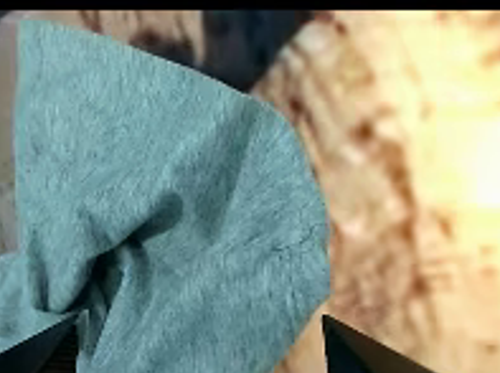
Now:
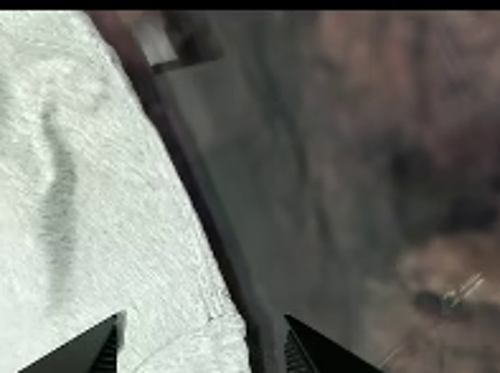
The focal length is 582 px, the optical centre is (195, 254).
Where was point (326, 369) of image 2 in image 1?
on the gripper
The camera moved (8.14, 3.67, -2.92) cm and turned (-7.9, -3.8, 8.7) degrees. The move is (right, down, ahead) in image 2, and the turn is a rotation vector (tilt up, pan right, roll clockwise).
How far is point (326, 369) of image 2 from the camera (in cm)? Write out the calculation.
Match in image 1: it moves with the camera, so can't triangulate
Depth ≈ 8.9 cm
